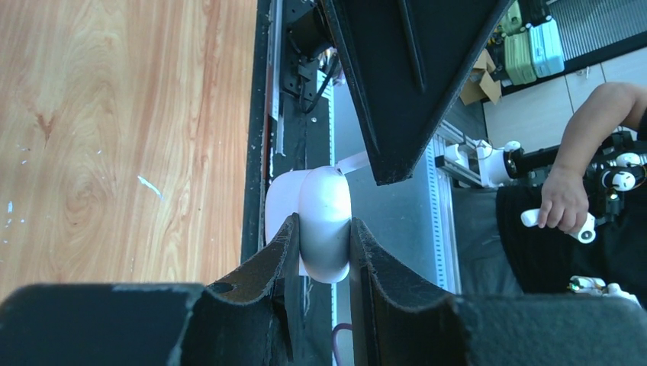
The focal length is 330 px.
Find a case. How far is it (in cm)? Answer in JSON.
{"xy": [546, 51], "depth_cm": 326.9}
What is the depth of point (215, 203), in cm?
38.9
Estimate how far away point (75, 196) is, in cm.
29.2
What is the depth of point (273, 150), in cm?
47.0
